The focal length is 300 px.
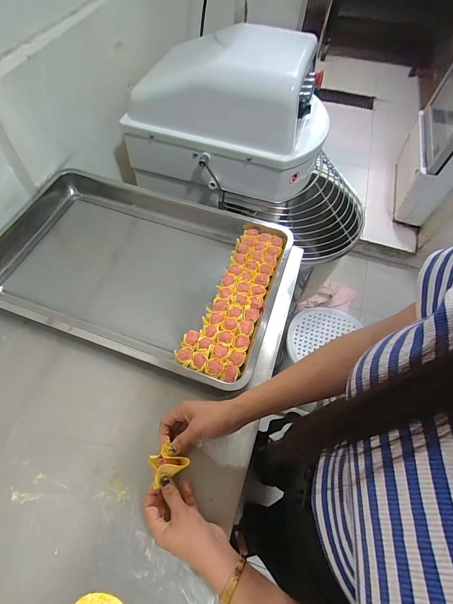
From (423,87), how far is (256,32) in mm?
1856

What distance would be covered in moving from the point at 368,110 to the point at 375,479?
260.6 centimetres

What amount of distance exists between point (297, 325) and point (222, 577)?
0.752 m

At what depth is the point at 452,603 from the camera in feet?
0.429

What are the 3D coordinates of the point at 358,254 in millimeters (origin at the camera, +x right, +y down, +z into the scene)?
(710, -248, 1683)

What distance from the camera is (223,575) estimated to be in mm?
300

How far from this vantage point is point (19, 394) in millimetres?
489

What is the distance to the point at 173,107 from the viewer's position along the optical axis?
0.802m

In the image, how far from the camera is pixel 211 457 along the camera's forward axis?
1.504 ft

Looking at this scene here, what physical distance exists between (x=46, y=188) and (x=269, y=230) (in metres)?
0.541

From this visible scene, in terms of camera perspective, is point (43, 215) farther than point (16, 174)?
Yes

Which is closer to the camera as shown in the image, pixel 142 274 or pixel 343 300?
pixel 142 274

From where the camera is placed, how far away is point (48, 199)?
2.367 ft

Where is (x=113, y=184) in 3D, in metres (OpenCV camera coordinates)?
(-0.276, -0.281, 0.725)

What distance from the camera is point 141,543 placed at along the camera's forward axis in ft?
1.254

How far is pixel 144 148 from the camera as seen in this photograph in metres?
0.834

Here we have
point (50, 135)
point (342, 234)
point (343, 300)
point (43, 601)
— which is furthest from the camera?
point (343, 300)

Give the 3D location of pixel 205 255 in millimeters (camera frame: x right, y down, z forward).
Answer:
(-51, -104, 689)

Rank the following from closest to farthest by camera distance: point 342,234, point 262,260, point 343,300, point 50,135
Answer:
point 262,260, point 50,135, point 342,234, point 343,300

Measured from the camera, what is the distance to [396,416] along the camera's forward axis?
0.618ft

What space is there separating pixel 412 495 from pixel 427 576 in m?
0.035

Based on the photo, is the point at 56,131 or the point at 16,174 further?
the point at 56,131

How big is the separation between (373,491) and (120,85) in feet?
3.459
